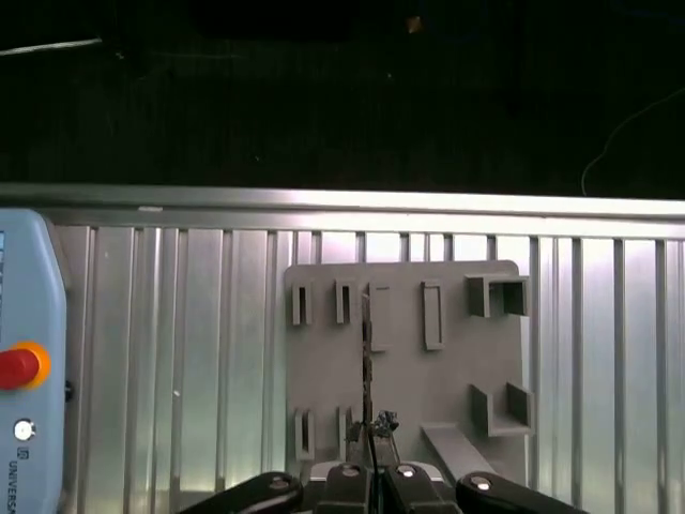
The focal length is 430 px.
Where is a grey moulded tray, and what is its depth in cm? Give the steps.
Pixel: (445, 327)
Opposite edges: (287, 374), (521, 371)
Apparent size = √((521 − 287)² + (374 − 371)²) = 234 px
Actual size ≈ 20.6 cm
Depth = focal length × actual size / apparent size = 430 × 20.6 / 234 = 37.9 cm
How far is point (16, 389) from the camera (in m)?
0.325
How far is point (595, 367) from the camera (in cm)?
38.2
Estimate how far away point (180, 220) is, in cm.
37.5
